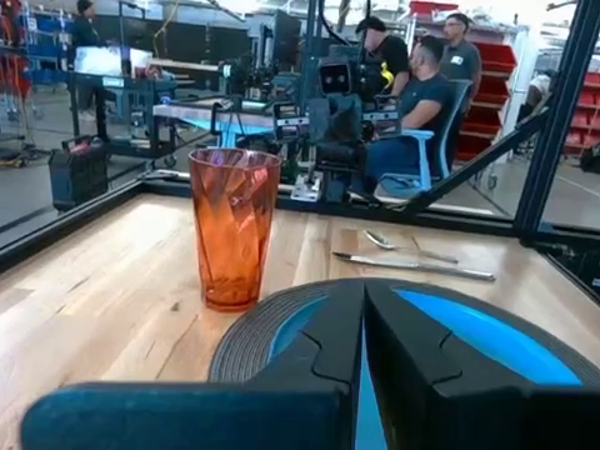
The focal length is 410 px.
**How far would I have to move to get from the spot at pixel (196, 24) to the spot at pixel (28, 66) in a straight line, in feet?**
Best guess: 6 ft.

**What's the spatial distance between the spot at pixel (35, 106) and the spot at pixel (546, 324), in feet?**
Estimated: 17 ft.

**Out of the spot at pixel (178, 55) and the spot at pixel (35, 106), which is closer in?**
That would be the spot at pixel (178, 55).

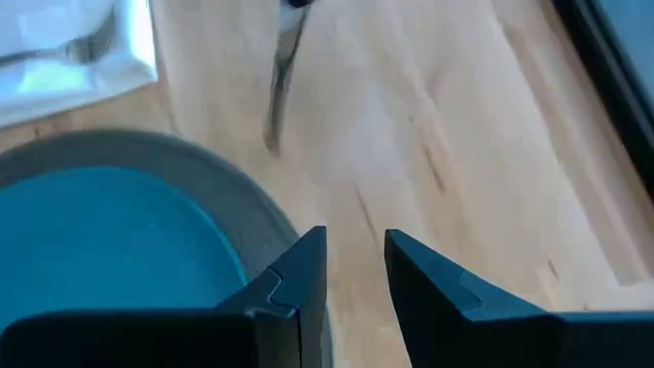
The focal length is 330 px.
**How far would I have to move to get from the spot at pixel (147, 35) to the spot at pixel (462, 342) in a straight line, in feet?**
Best guess: 1 ft.

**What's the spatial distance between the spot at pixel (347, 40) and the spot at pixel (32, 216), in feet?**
Estimated: 1 ft.

